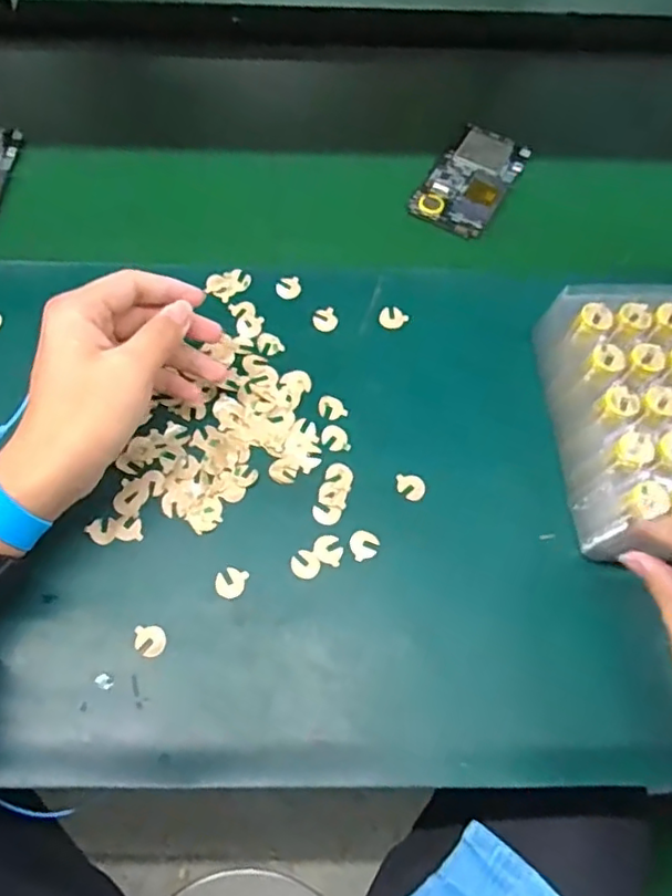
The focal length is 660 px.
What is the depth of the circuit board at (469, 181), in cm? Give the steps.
Opposite edges: (498, 134), (439, 227)
Real span: about 9.4 cm
Apparent span = sqrt((498 - 439)^2 + (227 - 134)^2) = 110 px
Distance = focal length * real span / apparent span = 660 * 9.4 / 110 = 56.4 cm
